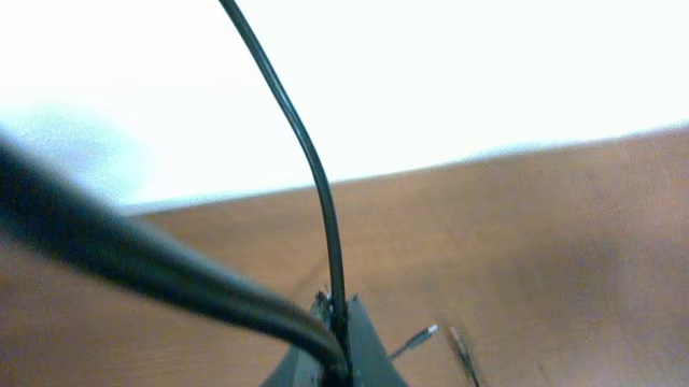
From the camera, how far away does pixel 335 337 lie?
0.073 metres

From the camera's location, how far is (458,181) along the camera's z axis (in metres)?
0.469

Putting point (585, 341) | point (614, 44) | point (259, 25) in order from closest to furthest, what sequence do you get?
point (259, 25) < point (614, 44) < point (585, 341)

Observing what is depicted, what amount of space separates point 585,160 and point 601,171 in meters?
0.023

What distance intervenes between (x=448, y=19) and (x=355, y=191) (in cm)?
24.9

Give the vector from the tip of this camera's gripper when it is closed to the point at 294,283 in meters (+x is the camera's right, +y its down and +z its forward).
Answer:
(-0.062, 0.078, 0.341)

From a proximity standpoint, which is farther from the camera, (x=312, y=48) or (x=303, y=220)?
(x=303, y=220)

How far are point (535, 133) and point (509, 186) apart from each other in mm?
80

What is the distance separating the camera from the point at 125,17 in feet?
0.851

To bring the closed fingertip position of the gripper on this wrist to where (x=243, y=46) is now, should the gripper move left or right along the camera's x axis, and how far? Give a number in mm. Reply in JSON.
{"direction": "left", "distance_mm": 85}

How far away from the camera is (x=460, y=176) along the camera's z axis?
0.471m

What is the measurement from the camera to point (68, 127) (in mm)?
354

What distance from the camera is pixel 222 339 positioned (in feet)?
1.370

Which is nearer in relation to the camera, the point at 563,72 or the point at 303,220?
the point at 563,72

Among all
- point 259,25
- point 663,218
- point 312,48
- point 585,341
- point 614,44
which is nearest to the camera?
point 259,25

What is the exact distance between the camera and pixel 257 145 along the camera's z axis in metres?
0.419

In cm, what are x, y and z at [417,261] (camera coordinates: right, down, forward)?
(8.8, 8.3, 42.8)

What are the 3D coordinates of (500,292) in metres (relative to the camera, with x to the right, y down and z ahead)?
(0.178, 0.114, 0.399)

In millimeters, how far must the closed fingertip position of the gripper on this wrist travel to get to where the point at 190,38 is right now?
275

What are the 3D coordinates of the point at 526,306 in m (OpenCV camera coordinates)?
(0.203, 0.127, 0.388)

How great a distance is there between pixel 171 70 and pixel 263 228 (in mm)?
234

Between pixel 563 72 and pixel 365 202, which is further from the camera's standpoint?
pixel 365 202

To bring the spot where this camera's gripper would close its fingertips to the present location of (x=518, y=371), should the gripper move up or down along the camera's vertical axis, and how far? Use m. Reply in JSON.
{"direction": "down", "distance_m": 0.152}

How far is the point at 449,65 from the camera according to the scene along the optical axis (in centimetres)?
33.8

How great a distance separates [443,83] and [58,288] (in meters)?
0.566

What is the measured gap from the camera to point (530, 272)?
40.4 centimetres

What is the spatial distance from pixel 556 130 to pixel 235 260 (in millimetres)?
458
